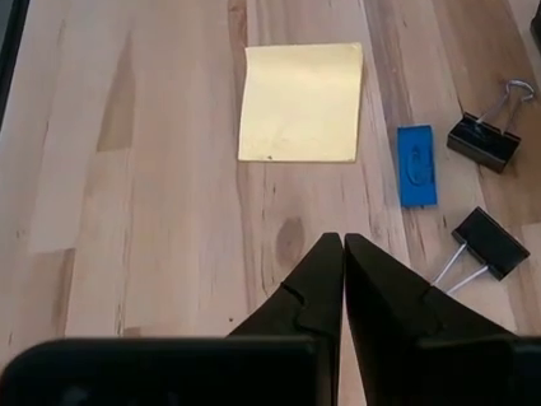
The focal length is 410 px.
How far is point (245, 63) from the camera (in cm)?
29.9
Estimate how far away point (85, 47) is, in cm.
35.3
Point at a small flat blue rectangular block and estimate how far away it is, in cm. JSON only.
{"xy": [415, 166], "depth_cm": 23.0}
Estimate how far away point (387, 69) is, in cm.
26.5
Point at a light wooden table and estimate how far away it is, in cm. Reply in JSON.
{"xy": [148, 203], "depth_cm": 27.8}
